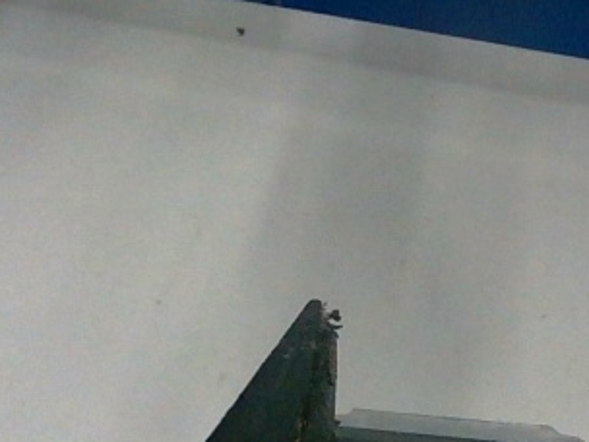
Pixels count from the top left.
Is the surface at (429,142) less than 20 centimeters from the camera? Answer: no
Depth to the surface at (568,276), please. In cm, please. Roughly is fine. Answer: 33 centimeters
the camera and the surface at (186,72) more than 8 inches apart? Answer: yes
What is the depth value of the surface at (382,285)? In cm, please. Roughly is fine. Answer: 33 centimeters
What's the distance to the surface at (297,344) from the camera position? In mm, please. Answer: 90 millimeters
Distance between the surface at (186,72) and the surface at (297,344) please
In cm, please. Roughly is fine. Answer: 33 centimeters
